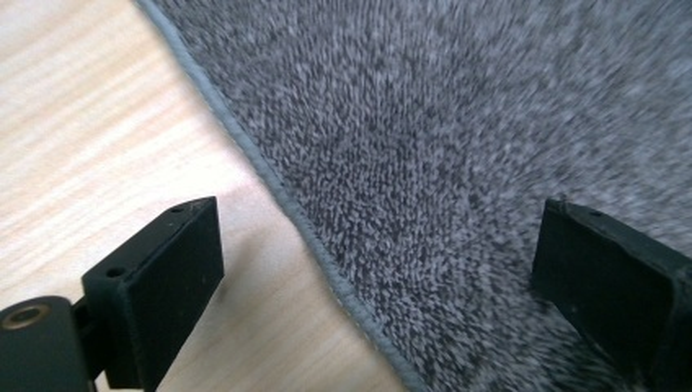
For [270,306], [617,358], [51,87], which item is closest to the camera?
[617,358]

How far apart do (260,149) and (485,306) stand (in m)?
0.083

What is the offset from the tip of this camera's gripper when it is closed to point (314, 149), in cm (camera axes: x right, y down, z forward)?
(-2.0, -2.3, 0.1)

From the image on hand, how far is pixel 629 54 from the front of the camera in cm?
12.6

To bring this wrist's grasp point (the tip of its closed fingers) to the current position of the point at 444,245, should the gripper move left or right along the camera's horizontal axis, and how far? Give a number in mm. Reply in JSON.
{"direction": "right", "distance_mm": 20}

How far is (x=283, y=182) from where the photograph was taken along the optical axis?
0.111 meters

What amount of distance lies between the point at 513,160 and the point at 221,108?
9.7 centimetres

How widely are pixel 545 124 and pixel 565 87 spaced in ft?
0.058

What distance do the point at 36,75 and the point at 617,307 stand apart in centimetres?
18.3

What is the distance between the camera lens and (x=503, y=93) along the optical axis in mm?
121

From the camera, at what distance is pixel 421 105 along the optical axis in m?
0.119

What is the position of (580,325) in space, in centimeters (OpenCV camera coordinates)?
(5.2, 2.9, 7.8)

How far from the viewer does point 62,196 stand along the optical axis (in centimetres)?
11.0

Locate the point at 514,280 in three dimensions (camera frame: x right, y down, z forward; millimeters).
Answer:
(44, 22, 93)

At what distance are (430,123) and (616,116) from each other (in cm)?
6.3

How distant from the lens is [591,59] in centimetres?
12.5

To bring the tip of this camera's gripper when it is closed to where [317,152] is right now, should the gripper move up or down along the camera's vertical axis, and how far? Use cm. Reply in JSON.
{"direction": "up", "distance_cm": 2.1}

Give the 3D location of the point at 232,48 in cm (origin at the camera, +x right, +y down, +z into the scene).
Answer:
(-4.1, -5.3, 12.7)

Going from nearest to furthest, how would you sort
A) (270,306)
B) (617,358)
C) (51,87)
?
1. (617,358)
2. (270,306)
3. (51,87)

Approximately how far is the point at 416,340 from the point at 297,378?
0.034 m

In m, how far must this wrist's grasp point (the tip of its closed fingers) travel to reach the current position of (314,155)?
0.028

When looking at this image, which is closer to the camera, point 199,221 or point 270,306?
point 199,221

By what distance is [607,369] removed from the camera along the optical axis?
8.4 centimetres

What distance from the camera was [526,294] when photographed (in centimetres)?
9.1

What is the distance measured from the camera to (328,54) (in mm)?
126

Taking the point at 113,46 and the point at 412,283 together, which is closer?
the point at 412,283
